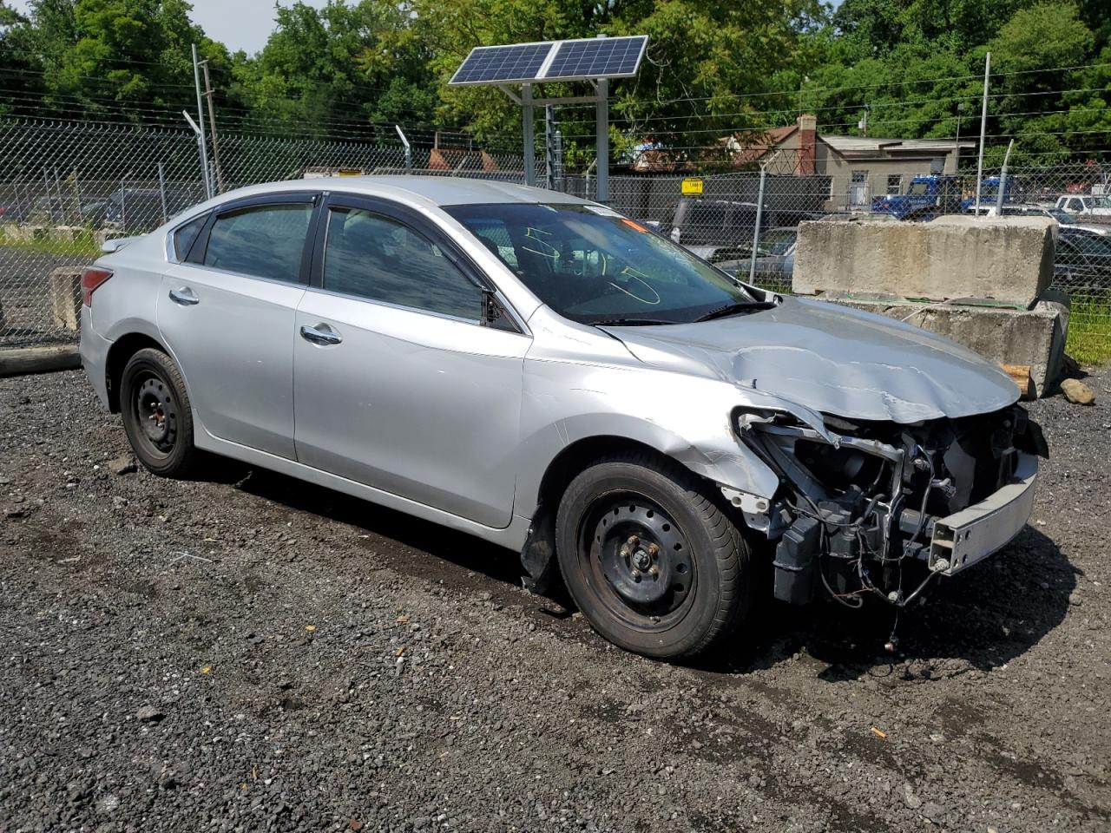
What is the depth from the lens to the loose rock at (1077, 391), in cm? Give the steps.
Opposite edges: (1061, 391), (1093, 391)
Actual span across the line of sight ~ 25.2 cm
Span in pixels = 1093 - 1061 = 32 px
Focal length ~ 1010 px
Depth = focal length * actual span / span in pixels = 1010 * 25.2 / 32 = 795.4 cm
